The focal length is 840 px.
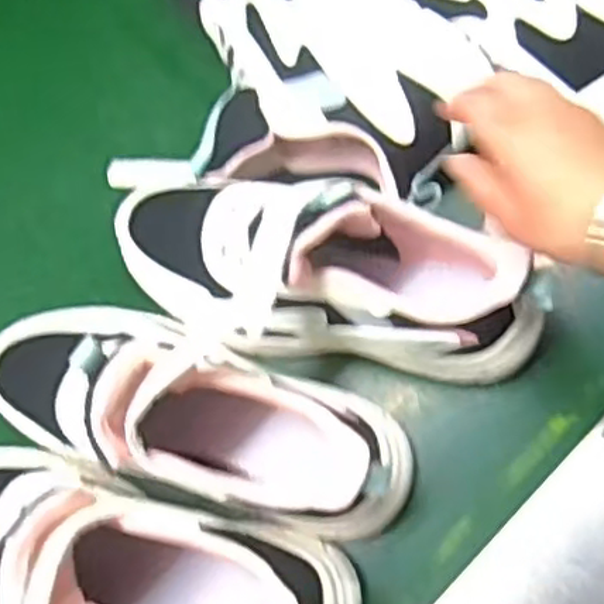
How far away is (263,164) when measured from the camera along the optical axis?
58.9cm

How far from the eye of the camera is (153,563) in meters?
0.507

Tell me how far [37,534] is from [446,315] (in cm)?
23.0

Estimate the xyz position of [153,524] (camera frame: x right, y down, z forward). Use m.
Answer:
(-0.074, 0.115, 0.446)

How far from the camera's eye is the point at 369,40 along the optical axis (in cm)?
52.3

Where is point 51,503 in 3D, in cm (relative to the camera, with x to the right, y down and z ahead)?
(-11.9, 9.8, 42.9)

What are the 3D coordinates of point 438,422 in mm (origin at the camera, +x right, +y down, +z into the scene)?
(90, 79, 536)

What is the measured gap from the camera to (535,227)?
367mm

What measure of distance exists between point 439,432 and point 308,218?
0.184m

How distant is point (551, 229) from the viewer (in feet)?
1.190

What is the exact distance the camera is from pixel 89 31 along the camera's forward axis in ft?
2.195

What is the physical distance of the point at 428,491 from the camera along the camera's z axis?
52.8cm

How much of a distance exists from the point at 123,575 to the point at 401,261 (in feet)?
0.820

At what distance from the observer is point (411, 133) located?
0.512 m

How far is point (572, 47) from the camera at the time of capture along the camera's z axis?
0.495m

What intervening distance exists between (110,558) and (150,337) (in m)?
0.129
